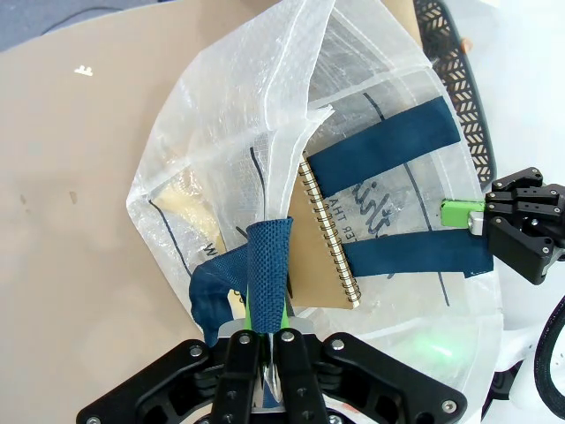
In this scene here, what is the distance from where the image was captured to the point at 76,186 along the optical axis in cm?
28.1

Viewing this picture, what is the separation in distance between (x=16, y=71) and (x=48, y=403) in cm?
36.8

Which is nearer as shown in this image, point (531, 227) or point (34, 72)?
point (531, 227)

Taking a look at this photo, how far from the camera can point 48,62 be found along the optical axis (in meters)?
0.26

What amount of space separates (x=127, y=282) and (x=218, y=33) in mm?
312

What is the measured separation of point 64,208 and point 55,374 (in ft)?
0.60

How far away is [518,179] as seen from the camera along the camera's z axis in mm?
209

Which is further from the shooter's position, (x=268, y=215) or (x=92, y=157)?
(x=92, y=157)

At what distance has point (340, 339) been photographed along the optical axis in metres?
0.11

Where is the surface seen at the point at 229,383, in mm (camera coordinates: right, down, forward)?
(-13, 47, 82)

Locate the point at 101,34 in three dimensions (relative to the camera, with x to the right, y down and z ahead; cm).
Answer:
(-19.6, -20.8, 28.1)

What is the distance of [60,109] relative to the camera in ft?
0.88

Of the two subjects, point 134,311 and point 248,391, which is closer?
point 248,391

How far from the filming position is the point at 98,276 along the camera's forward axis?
0.961 ft

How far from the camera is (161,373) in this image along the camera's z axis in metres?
0.09

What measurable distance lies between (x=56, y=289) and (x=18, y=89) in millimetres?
216

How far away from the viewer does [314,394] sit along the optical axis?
0.08 meters

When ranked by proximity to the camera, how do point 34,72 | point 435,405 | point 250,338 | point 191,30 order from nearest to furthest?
point 435,405 → point 250,338 → point 34,72 → point 191,30

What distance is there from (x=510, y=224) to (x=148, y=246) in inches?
12.83

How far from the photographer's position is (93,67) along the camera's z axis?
0.922 ft

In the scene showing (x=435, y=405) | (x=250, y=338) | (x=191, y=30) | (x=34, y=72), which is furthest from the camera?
(x=191, y=30)

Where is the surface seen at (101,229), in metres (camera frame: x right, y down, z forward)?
(-0.178, 0.011, 0.295)

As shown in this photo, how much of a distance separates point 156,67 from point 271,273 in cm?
30.3
